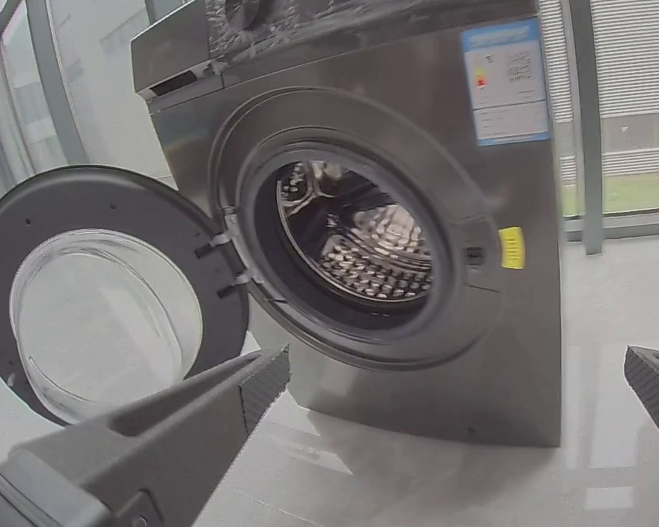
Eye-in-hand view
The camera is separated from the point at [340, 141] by 391 millimeters.
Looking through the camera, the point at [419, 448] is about 706 millimeters away.
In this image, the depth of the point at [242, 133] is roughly 461 millimeters.
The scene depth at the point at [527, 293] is 380 millimeters.
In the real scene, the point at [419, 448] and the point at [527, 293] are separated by 472 millimeters, point to point.
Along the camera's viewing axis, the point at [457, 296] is 440 millimeters out.
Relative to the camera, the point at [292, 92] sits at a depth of 380 millimeters.
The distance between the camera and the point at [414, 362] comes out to 565 millimeters.
